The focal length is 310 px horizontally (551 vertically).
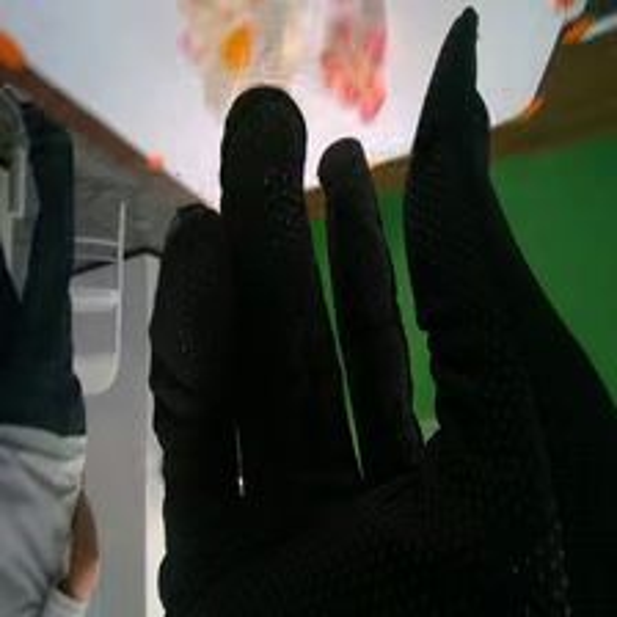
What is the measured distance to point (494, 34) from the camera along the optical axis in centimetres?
19.2

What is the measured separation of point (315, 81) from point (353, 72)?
0.026m

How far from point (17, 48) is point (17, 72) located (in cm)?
1.6

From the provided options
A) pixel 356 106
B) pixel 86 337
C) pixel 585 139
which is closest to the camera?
pixel 356 106

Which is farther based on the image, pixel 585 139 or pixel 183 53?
pixel 585 139

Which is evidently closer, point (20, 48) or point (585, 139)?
point (20, 48)

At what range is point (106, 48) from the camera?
6.89 inches

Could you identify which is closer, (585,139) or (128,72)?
(128,72)

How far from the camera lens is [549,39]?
199 millimetres

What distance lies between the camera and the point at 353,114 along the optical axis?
23.6cm

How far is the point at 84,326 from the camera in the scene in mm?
2336

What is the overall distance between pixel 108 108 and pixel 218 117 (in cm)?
7.2

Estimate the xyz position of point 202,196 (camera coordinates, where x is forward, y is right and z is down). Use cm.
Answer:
(31.2, -10.9, -6.2)

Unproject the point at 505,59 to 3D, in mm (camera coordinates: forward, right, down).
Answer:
(208, 131, -94)

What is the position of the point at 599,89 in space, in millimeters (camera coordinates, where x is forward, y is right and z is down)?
(240, 223, -95)

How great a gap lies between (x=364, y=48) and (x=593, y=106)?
0.692 feet

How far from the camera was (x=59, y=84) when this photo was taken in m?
0.191

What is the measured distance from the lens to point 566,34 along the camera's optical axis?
7.73 inches

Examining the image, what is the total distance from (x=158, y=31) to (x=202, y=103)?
0.048 meters

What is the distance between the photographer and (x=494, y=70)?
214mm

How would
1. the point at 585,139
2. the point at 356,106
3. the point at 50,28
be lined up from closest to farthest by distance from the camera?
1. the point at 50,28
2. the point at 356,106
3. the point at 585,139

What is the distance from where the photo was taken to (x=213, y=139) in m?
0.248

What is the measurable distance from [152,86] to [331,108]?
122mm
